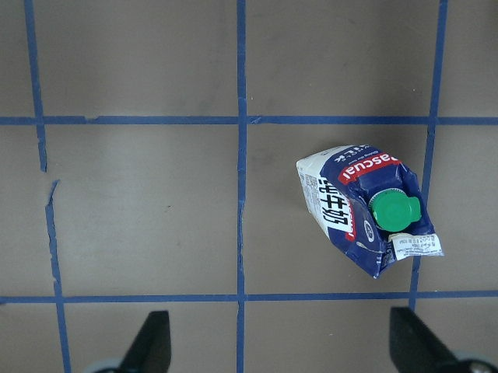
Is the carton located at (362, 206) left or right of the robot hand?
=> Right.
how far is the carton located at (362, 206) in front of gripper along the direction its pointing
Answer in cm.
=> ~12.2 cm.
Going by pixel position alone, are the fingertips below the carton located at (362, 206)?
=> Yes.
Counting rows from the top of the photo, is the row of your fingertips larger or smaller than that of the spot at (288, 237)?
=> Larger.
